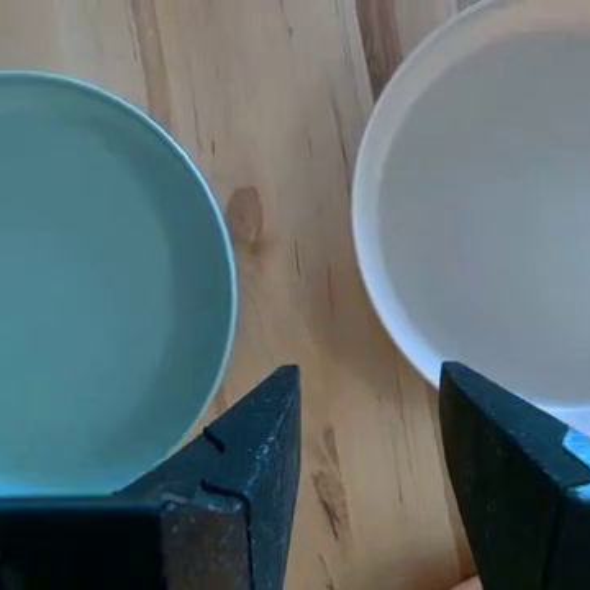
Operator: How far away from the fingertips is the sage green plate located at column 12, row 277, in inches?
Robot: 7.8
